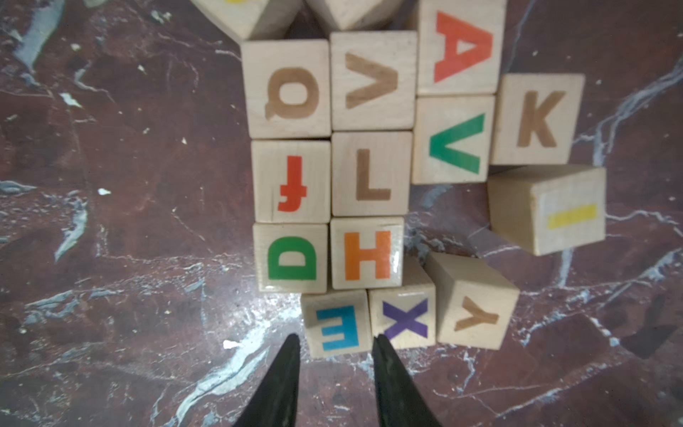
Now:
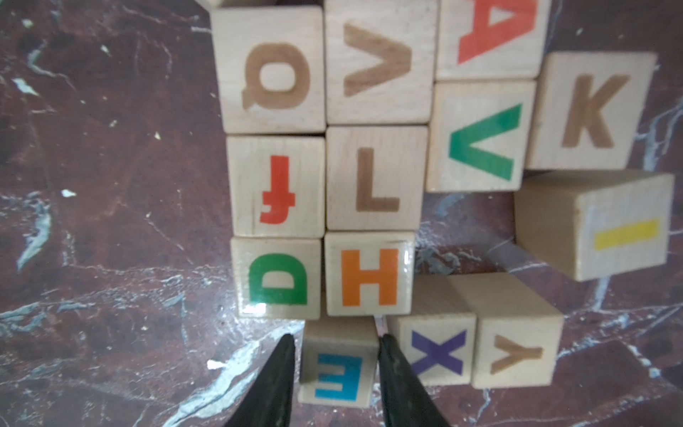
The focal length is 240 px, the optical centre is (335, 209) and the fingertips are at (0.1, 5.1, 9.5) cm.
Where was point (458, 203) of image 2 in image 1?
[441, 196]
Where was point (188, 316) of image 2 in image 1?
[207, 300]
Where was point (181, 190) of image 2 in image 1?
[204, 188]
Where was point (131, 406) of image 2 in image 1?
[152, 385]
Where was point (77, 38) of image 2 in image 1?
[117, 59]
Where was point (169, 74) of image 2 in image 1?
[196, 89]
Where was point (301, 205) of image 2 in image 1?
[311, 195]
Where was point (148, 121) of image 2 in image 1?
[176, 128]
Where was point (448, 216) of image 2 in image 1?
[433, 207]
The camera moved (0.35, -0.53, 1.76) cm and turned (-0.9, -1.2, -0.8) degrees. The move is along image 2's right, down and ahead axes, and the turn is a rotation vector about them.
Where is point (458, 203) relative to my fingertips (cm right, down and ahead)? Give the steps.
Match in image 1: (441, 196)
Lens distortion: small
Corrected for the turn = (441, 196) rotated by (0.9, 1.2, 0.8) degrees = (447, 194)
Shift in x = 447 - 458 = -11 px
Pixels from centre = 447 - 335 = 112 px
Depth = (focal length * move right - pixels from centre * move ahead) / shift = (240 * 0.35 - 112 * 1.76) / (-11) = (84 - 197.12) / (-11) = -113.12 / (-11) = 10.3 cm
Right of the camera = (x - centre x) * depth / focal length = (458 - 335) * 10.3 / 240 = 5.3 cm
Down from the camera = (y - centre y) * depth / focal length = (203 - 209) * 10.3 / 240 = -0.3 cm
Offset = (right, down, depth) - fingertips = (5.3, -0.3, 10.3) - (0.1, 5.1, 9.5) = (5.2, -5.4, 0.8) cm
Is that point where the fingertips would close? no
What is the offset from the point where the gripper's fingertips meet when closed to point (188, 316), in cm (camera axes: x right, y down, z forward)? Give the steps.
Match in image 1: (207, 300)
Lens distortion: small
Corrected for the turn = (207, 300) rotated by (0.9, 1.2, 0.8) degrees = (213, 293)
Shift in x = 213 - 188 = 25 px
Pixels from centre = 213 - 335 = -122 px
Depth = (focal length * move right - pixels from centre * move ahead) / shift = (240 * 0.35 - (-122) * 1.76) / 25 = (84 - (-214.72)) / 25 = 298.72 / 25 = 11.9 cm
Right of the camera: about -7.3 cm
Down from the camera: about 5.0 cm
Offset = (right, down, depth) - fingertips = (-7.3, 5.0, 11.9) - (0.1, 5.1, 9.5) = (-7.4, -0.1, 2.4) cm
Is that point where the fingertips would close? no
